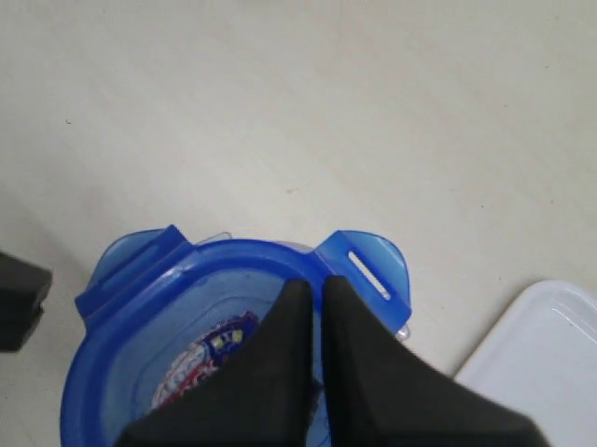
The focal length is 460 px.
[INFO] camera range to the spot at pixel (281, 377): 7.0 cm.
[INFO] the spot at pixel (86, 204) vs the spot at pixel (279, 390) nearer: The spot at pixel (279, 390).
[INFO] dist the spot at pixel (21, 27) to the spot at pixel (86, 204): 13.8 cm.
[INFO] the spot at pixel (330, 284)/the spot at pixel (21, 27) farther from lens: The spot at pixel (21, 27).
